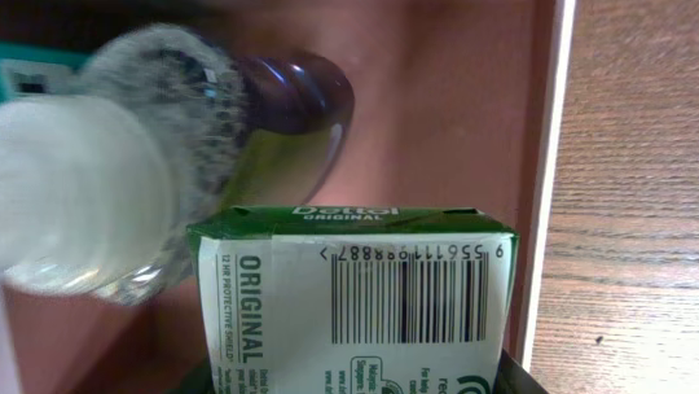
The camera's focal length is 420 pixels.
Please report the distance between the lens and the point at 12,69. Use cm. 11.9cm
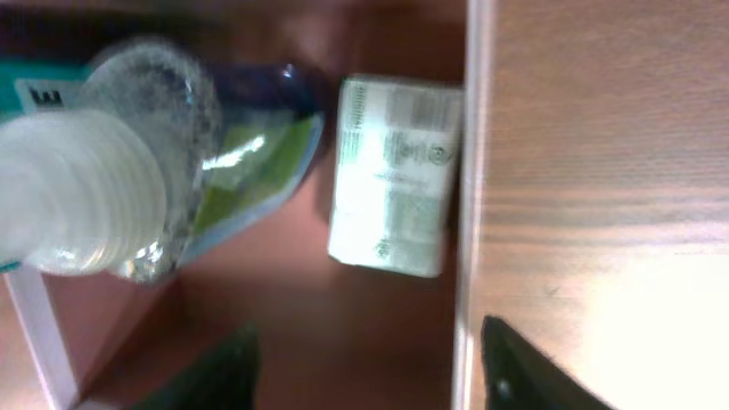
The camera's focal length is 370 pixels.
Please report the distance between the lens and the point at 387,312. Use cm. 21.6cm
